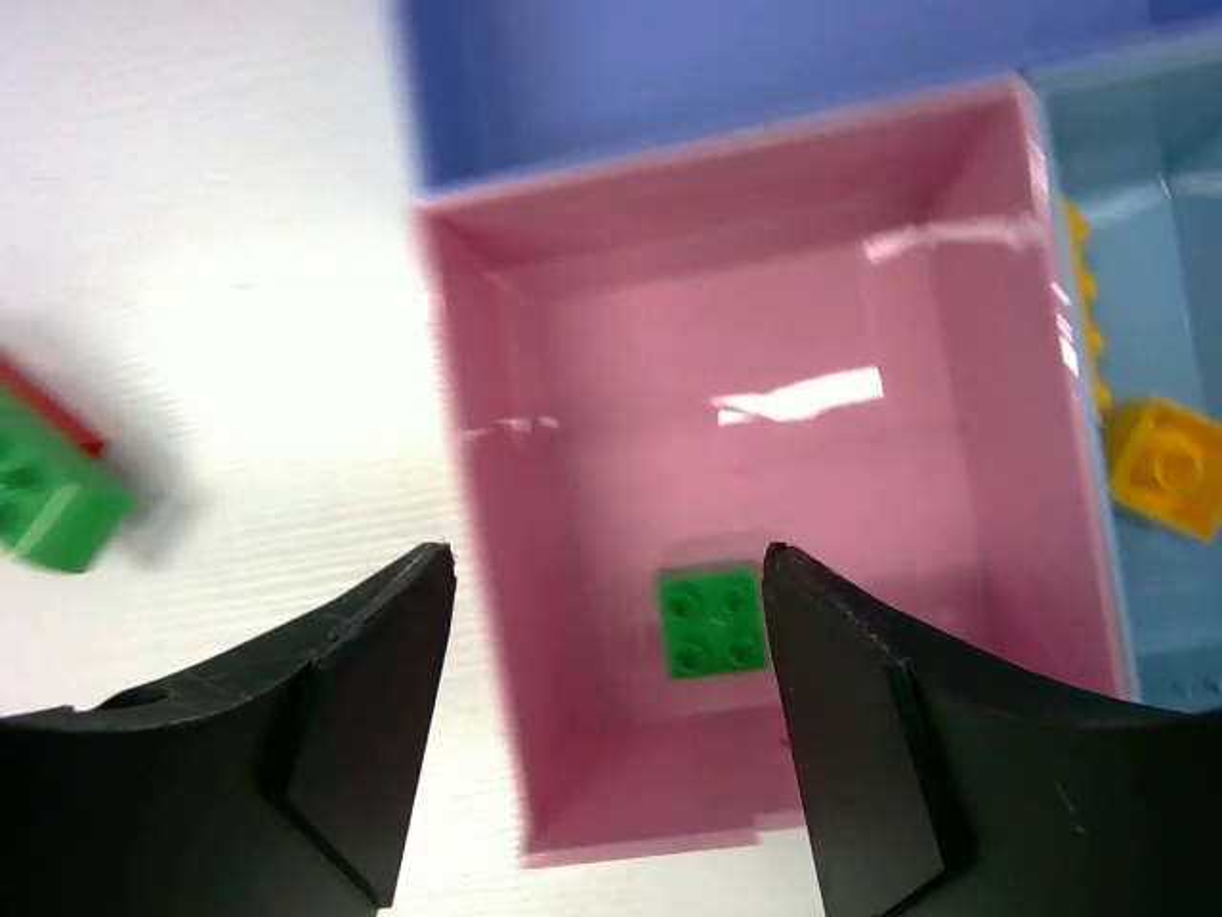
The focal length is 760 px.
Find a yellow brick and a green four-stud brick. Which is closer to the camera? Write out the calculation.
Yellow brick: at (1165, 465), depth ≈ 21.4 cm
Green four-stud brick: at (711, 619), depth ≈ 23.9 cm
Depths: 21.4 < 23.9
Closer: yellow brick
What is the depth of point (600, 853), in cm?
17.9
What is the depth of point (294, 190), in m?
0.260
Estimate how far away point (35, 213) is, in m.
0.269
